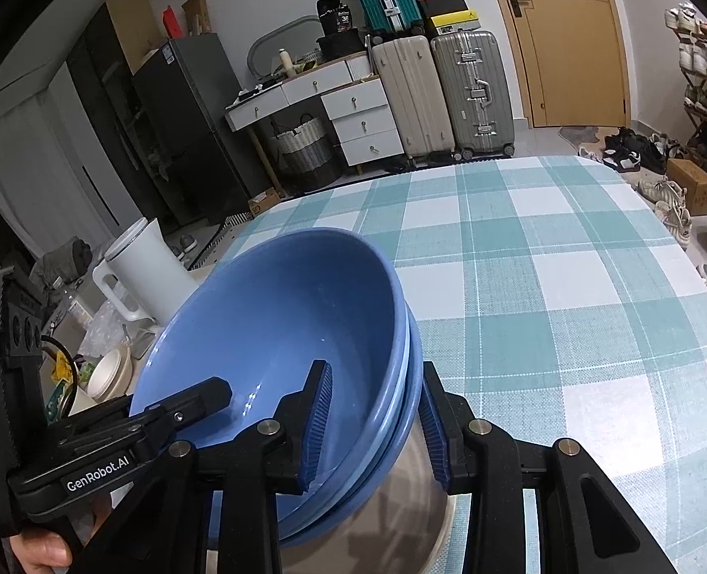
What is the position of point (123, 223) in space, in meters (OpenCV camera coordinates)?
(-2.730, -0.761, 2.740)

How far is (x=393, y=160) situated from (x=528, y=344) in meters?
1.944

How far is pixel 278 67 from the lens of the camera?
1659 millimetres

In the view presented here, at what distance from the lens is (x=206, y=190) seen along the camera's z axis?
226.0 centimetres

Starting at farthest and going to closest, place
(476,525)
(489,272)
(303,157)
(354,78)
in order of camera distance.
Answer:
(303,157)
(354,78)
(489,272)
(476,525)

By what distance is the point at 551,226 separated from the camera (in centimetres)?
32.2

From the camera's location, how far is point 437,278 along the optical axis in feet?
1.077

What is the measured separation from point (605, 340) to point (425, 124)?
6.050 ft

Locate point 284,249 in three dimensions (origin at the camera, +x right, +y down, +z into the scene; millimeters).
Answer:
(-48, -26, 207)

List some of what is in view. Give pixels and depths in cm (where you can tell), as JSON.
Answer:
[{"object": "white kettle", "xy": [145, 270], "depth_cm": 57.6}, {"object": "beige plate", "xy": [396, 537], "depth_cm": 14.5}, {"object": "small cream bowl", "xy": [107, 374]}]

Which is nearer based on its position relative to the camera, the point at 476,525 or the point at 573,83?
the point at 476,525

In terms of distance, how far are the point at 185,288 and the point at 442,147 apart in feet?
5.647

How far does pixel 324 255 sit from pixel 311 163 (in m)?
2.009

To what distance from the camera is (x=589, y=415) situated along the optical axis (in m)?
0.161

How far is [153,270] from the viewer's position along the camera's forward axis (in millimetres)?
590

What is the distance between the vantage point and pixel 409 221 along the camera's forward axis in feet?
1.425

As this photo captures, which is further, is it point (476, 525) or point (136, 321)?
point (136, 321)

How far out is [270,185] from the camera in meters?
2.351
